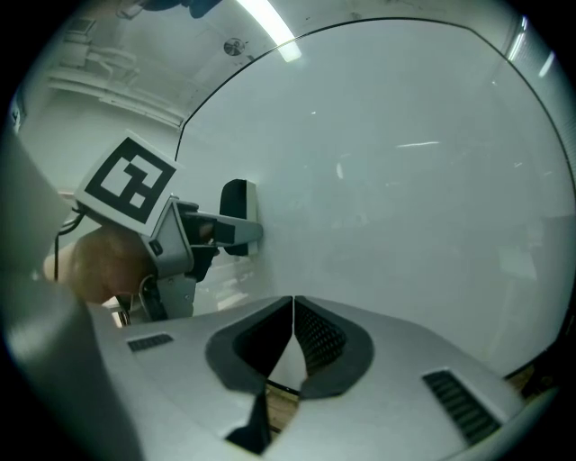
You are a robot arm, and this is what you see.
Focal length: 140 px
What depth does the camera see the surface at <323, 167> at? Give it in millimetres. The surface at <323, 167> sits about 152 millimetres away.
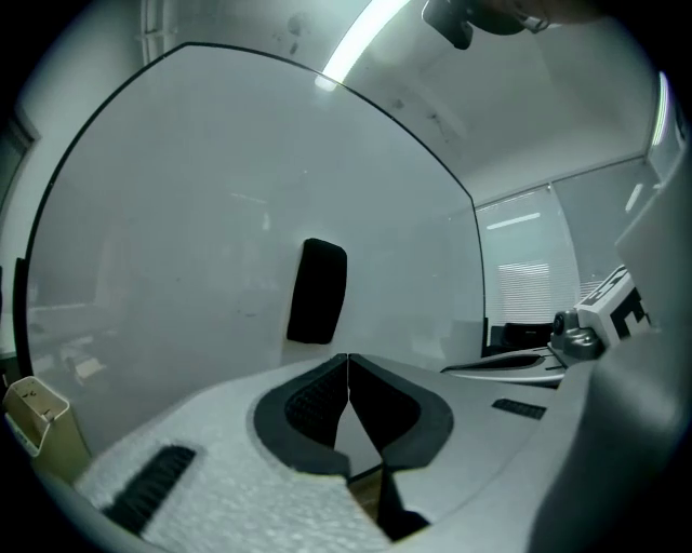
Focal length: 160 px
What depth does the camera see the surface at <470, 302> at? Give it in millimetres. The surface at <470, 302> sits about 448 millimetres away.
